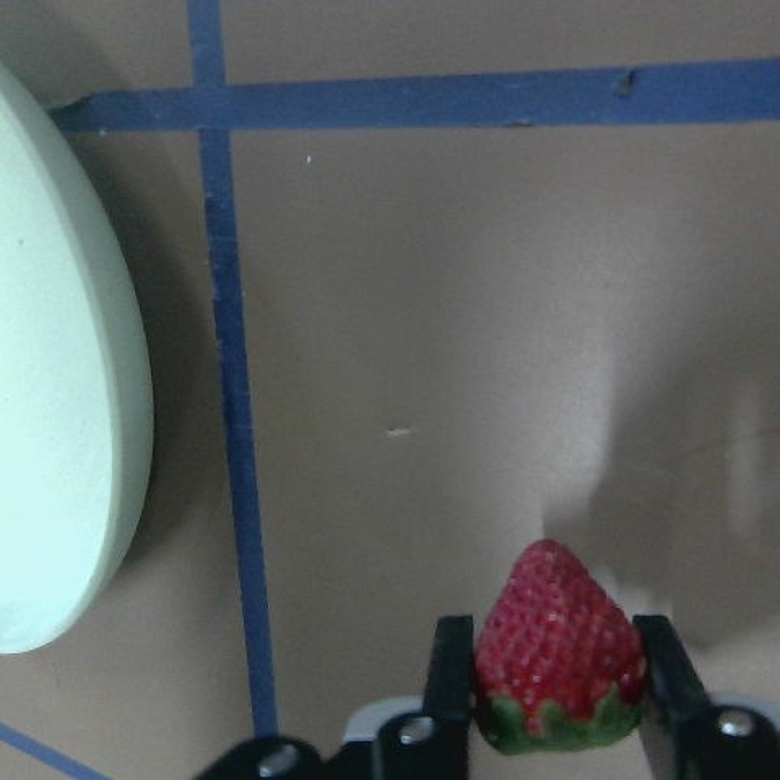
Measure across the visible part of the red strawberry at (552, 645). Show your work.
Physical size ≈ 3.0 cm
Endpoints: (477, 650), (641, 640)
Size in pixels = √((641 − 477)² + (650 − 640)²) = 164 px
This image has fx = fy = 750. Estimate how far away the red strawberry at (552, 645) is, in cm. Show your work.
Depth = focal length × physical size ÷ size in pixels = 750 × 3.0 ÷ 164 = 13.7 cm
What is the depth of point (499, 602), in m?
0.147
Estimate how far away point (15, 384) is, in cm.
22.8
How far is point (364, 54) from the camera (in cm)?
15.7
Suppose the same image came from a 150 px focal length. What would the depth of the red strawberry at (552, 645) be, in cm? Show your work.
Depth = focal length × physical size ÷ size in pixels = 150 × 3.0 ÷ 164 = 2.7 cm
